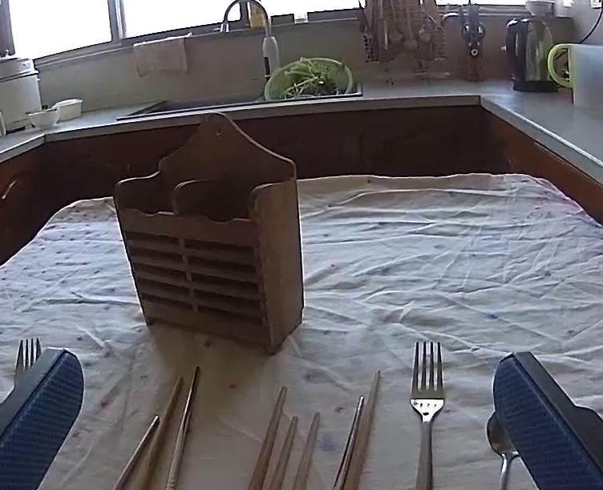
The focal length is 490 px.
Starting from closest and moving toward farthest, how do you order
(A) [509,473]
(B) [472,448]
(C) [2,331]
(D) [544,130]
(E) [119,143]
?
(A) [509,473]
(B) [472,448]
(C) [2,331]
(D) [544,130]
(E) [119,143]

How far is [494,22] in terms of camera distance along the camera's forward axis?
1621 mm

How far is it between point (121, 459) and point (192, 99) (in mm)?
1806

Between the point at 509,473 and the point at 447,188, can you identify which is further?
the point at 447,188

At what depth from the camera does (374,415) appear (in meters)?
0.32

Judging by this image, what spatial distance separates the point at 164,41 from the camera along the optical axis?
1.86 meters

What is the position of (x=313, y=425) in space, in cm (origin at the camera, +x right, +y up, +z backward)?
(0.9, -12.2, -32.0)

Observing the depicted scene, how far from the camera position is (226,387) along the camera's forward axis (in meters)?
0.36

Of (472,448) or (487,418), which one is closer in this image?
(472,448)

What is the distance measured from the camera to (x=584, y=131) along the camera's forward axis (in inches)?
31.31

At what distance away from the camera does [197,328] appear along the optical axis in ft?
1.41

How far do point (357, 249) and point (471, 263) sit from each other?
0.433ft

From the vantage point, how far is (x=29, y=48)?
211.8cm

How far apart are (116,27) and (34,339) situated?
2047mm

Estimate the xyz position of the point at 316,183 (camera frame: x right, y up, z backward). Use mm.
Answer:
(22, 90, -724)

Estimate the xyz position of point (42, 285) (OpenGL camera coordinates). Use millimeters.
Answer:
(-314, -54, -543)

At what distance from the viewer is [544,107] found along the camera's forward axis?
1062 mm

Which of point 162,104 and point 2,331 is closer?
point 2,331

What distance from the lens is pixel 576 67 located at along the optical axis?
95.8 centimetres

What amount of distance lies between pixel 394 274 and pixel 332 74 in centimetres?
126.1

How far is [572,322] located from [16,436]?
0.42 metres

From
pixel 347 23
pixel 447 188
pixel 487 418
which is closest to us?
pixel 487 418

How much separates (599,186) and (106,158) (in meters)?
1.41
